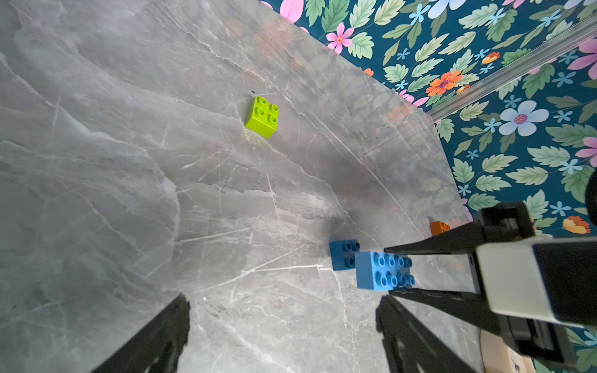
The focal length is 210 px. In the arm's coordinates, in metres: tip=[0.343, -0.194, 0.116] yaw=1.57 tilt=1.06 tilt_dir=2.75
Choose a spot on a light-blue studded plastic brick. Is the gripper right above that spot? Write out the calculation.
Light-blue studded plastic brick: at (382, 269)
Where the gripper would land: (218, 304)
Offset right in the image ≈ 0.124 m
Offset up in the image ≈ 0.025 m
Image right, in the arm's axes = (cos(yaw), sin(yaw)) = (cos(1.57), sin(1.57)) = (0.001, 1.000)
Image up, in the arm's axes = (-sin(yaw), cos(yaw)) = (-1.000, 0.001)
Move = offset right × image right + offset up × image up = 0.124 × (0.001, 1.000) + 0.025 × (-1.000, 0.001) = (-0.025, 0.124) m
New position = tip + move = (0.343, -0.194) + (-0.025, 0.124) = (0.318, -0.070) m
Length of the move = √((-0.025)² + 0.124²) = 0.126 m
Lined up (within 0.02 m)? 0.126 ≥ 0.02, so no
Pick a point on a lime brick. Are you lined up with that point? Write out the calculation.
Lime brick: at (262, 115)
Where the gripper would land: (218, 304)
Offset right in the image ≈ 0.011 m
Offset up in the image ≈ 0.173 m
Image right, in the arm's axes = (cos(yaw), sin(yaw)) = (cos(1.57), sin(1.57)) = (0.001, 1.000)
Image up, in the arm's axes = (-sin(yaw), cos(yaw)) = (-1.000, 0.001)
Move = offset right × image right + offset up × image up = 0.011 × (0.001, 1.000) + 0.173 × (-1.000, 0.001) = (-0.173, 0.011) m
New position = tip + move = (0.343, -0.194) + (-0.173, 0.011) = (0.170, -0.183) m
Length of the move = √((-0.173)² + 0.011²) = 0.173 m
Lined up (within 0.02 m)? 0.173 ≥ 0.02, so no
